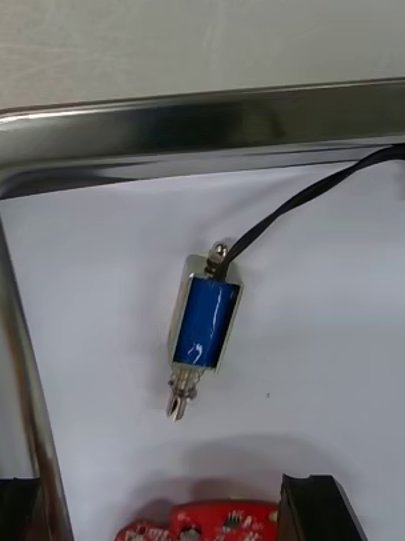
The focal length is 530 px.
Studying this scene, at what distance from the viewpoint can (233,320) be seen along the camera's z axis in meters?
0.157

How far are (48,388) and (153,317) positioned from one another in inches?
1.64

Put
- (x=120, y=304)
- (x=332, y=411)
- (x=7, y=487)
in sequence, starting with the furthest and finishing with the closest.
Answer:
1. (x=332, y=411)
2. (x=120, y=304)
3. (x=7, y=487)

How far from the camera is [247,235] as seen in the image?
14.8 cm

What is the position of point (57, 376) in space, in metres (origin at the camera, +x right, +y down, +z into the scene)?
(-0.045, 0.033, 0.163)

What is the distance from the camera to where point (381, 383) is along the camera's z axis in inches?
6.92

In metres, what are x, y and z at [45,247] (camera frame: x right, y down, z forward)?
(-0.044, -0.007, 0.145)

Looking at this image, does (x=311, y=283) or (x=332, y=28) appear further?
(x=311, y=283)

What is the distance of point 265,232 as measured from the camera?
0.494 feet

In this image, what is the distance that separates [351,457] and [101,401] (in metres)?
0.088

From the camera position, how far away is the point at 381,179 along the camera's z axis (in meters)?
0.148

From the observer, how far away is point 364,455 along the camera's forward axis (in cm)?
18.7

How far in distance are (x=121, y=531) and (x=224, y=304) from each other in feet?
0.302

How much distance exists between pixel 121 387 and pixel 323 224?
80mm

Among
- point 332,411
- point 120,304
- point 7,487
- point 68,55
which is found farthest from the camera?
point 332,411

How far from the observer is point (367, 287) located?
161 mm

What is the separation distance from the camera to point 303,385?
0.568ft

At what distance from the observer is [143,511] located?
188 mm

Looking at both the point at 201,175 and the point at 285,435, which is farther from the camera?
the point at 285,435

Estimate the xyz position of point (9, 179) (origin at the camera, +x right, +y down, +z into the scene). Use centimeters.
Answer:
(-4.8, -2.3, 12.6)

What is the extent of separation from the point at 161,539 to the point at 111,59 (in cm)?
15.2

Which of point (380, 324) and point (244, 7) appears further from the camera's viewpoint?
point (380, 324)
